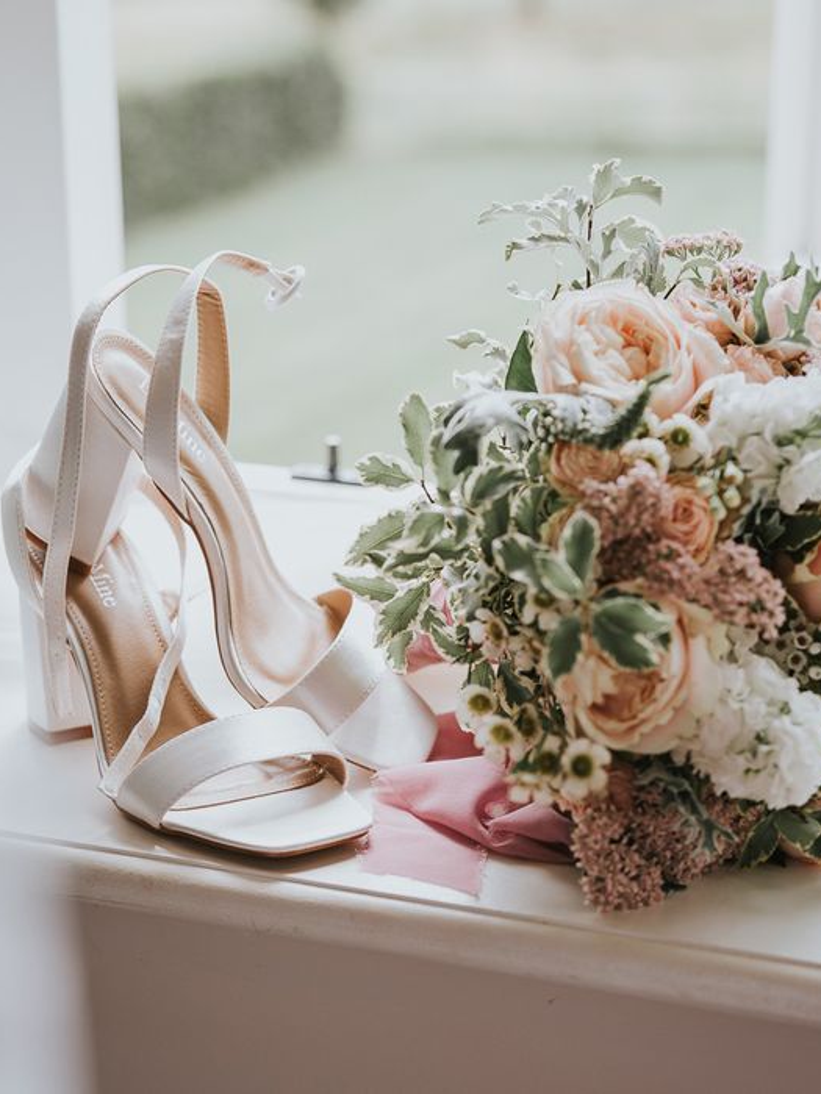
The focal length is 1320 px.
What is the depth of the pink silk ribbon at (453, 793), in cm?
89.8
